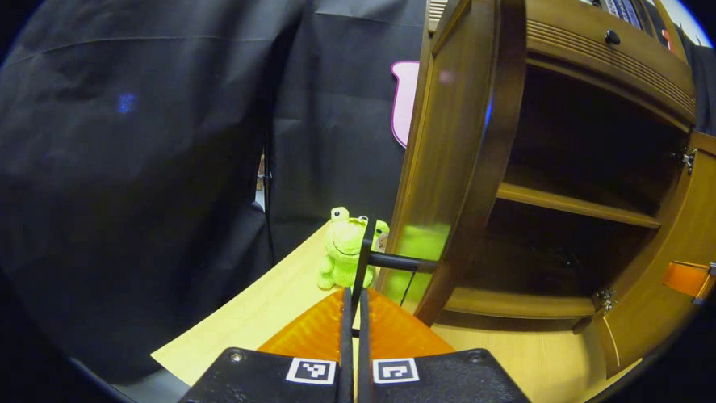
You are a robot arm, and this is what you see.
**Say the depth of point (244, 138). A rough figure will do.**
0.59 metres

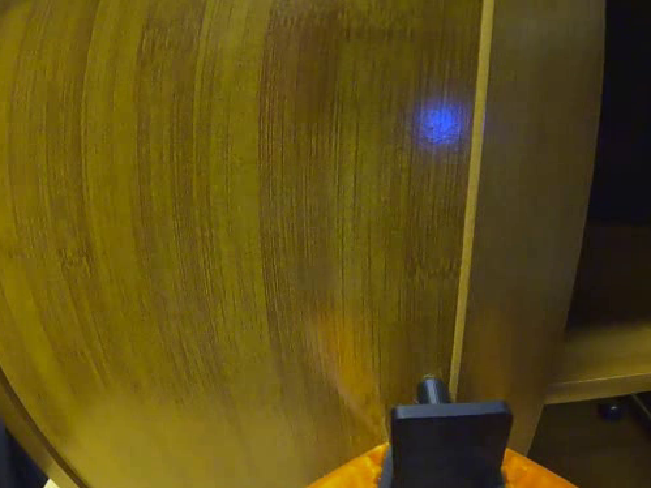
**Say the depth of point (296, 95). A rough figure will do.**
0.10 metres

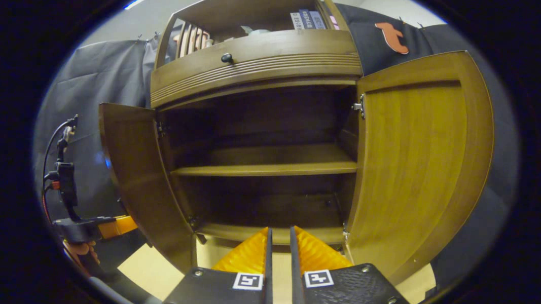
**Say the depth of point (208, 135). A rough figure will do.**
0.69 metres

